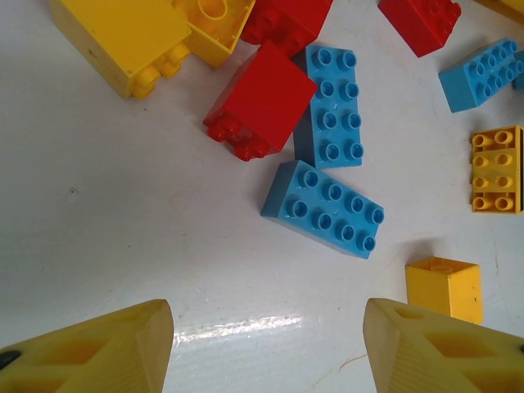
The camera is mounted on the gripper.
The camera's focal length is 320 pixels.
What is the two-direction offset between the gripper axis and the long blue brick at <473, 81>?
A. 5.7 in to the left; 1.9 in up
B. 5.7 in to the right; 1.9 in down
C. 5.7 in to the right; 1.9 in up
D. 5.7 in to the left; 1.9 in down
C
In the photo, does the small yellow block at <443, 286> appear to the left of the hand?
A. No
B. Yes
A
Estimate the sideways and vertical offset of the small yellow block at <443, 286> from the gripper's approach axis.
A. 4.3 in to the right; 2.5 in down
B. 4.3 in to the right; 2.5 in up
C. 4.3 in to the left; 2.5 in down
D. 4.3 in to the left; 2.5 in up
A
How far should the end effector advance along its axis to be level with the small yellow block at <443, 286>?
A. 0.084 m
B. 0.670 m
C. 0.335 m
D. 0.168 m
A
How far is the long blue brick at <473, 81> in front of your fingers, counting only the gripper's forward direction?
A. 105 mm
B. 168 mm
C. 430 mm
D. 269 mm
B
